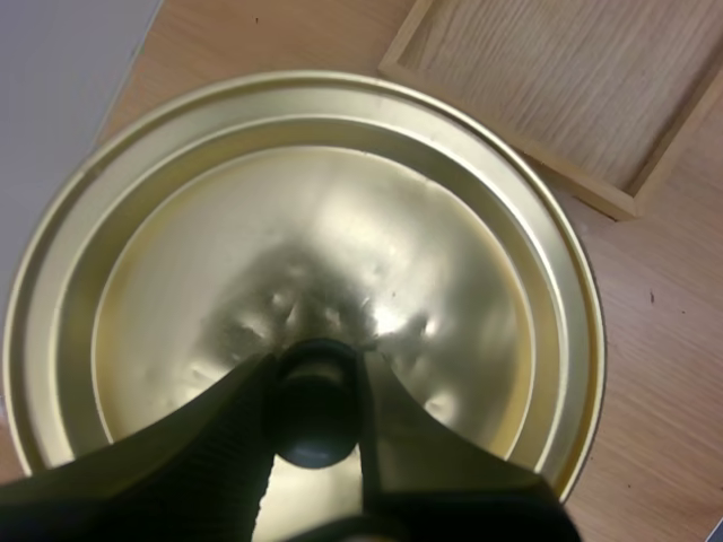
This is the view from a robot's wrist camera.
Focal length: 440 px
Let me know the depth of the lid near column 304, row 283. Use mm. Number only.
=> 138
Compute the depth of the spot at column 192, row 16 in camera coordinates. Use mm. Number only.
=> 271
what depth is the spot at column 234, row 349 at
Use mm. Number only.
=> 138
